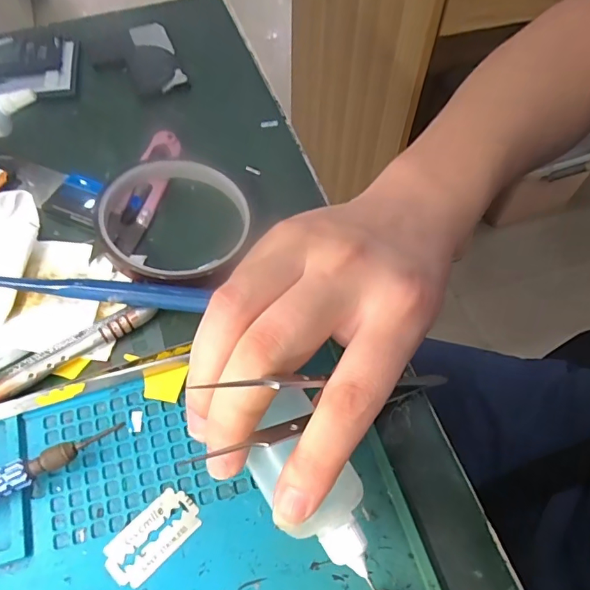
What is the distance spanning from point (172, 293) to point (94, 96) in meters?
0.192

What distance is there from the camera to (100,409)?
0.216m

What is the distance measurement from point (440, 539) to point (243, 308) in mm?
130

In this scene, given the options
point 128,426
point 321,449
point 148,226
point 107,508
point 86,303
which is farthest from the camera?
point 148,226

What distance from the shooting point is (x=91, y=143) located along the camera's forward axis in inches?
12.74

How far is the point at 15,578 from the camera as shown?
0.171 metres

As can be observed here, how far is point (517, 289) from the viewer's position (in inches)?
50.64

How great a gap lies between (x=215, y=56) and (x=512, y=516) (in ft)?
1.495

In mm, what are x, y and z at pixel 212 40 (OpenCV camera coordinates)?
(-62, -181, 380)

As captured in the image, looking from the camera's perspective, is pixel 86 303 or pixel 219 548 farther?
pixel 86 303

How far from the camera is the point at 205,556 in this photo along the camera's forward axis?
18.0 cm

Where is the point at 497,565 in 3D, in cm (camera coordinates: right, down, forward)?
(8.5, 11.4, 18.0)

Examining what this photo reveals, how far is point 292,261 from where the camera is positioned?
0.583 feet

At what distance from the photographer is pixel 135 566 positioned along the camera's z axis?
6.90 inches

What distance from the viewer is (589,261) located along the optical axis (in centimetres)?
125.8

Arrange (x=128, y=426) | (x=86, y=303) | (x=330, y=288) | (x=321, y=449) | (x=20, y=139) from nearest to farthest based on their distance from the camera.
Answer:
(x=321, y=449), (x=330, y=288), (x=128, y=426), (x=86, y=303), (x=20, y=139)

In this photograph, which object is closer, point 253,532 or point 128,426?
point 253,532

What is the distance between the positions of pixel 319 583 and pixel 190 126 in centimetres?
29.1

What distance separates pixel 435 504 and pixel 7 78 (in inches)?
15.32

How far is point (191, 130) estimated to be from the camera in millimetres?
335

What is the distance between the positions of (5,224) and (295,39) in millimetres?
1128

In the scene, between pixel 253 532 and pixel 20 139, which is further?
pixel 20 139

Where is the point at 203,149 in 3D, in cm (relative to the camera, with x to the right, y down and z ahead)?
(-6.1, -9.1, 32.5)
